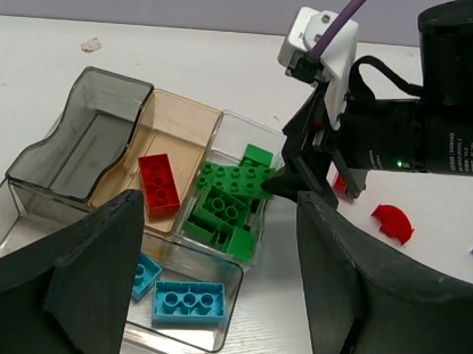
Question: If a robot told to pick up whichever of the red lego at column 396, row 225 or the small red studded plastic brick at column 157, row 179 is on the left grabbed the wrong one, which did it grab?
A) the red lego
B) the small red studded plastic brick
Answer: A

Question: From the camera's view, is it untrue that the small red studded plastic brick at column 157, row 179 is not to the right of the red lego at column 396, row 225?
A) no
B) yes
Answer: A

